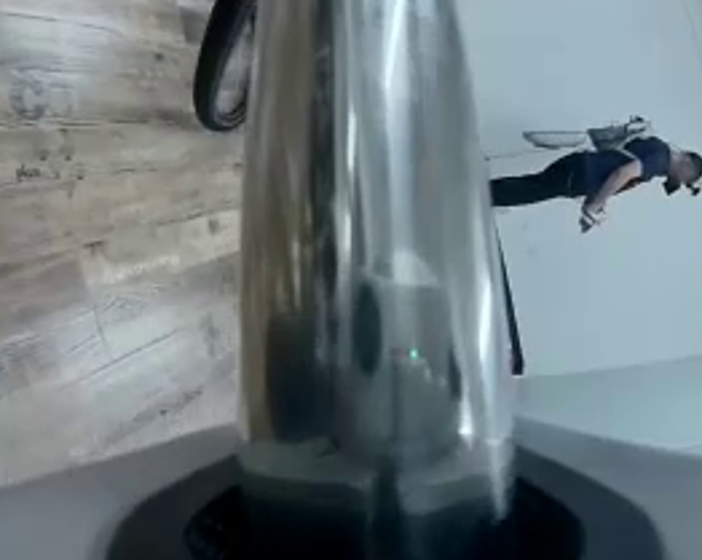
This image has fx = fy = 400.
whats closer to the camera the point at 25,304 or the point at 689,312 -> Pretty sure it's the point at 25,304.
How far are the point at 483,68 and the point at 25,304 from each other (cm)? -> Around 344.1 centimeters.
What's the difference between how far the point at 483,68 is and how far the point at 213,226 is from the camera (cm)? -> Roughly 215.2 centimeters farther from the camera.
